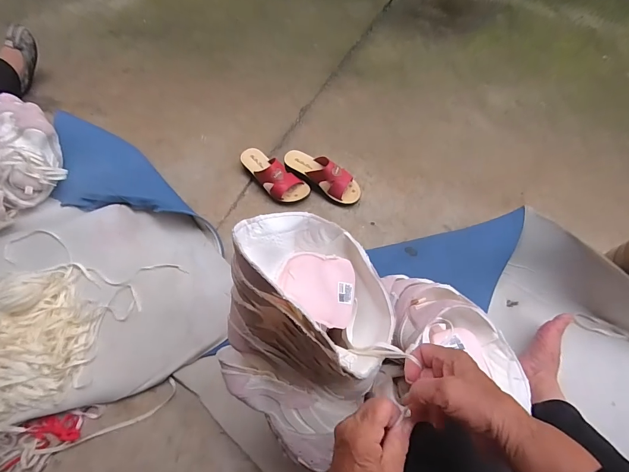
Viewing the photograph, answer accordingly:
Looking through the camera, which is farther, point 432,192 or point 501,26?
point 501,26

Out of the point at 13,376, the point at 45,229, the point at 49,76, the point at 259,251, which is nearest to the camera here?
the point at 259,251

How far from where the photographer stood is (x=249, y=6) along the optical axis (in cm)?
137.4

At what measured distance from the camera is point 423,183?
3.109ft

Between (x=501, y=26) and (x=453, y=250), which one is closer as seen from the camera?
(x=453, y=250)

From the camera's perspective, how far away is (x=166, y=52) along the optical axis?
1.257 meters

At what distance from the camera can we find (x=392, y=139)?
3.313 ft

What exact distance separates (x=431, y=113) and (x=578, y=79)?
1.904 feet

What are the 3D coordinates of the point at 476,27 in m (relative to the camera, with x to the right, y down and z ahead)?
(0.596, -0.768, 1.291)

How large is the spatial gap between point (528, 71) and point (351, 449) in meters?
1.321

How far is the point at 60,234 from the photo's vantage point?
865 millimetres

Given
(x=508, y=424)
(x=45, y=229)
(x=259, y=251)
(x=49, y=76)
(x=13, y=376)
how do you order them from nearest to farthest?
(x=508, y=424), (x=259, y=251), (x=13, y=376), (x=45, y=229), (x=49, y=76)

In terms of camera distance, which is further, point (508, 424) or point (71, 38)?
point (71, 38)

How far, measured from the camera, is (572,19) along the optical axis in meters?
1.293

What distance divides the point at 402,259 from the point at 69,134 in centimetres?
93.5

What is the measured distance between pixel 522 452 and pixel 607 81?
139.4 centimetres

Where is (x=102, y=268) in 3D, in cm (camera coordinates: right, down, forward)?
(-52.3, 8.1, 86.6)

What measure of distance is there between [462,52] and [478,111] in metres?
0.253

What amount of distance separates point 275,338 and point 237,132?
2.592ft

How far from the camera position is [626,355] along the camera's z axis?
73.9 cm

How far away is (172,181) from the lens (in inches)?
38.29

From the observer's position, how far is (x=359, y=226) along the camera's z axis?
897 mm

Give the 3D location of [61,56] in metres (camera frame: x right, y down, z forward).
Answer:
(-0.871, -0.617, 1.209)
